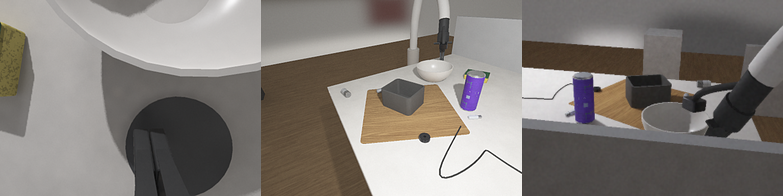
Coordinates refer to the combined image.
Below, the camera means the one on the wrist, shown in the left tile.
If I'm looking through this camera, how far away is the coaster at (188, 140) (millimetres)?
approximately 120 millimetres
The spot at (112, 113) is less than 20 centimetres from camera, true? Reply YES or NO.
YES
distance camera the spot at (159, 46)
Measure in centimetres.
approximately 10.4 centimetres
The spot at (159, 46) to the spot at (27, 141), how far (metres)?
approximately 0.161 metres
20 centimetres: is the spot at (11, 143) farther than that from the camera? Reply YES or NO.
NO
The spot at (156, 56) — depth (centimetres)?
approximately 9.1 centimetres
